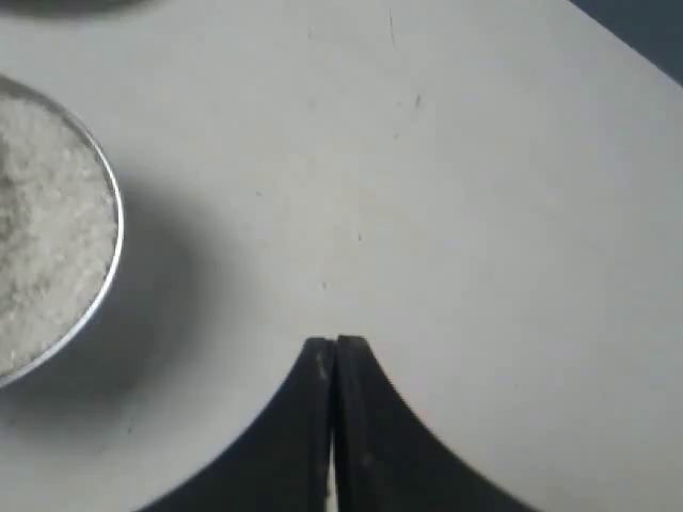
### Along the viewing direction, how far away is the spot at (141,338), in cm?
27.7 centimetres.

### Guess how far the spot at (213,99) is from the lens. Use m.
0.324 metres.

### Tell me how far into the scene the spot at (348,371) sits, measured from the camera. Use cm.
9.8 centimetres.

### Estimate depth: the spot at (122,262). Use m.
0.282 metres.

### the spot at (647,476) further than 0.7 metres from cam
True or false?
False.

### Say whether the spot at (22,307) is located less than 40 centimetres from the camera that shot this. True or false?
True.

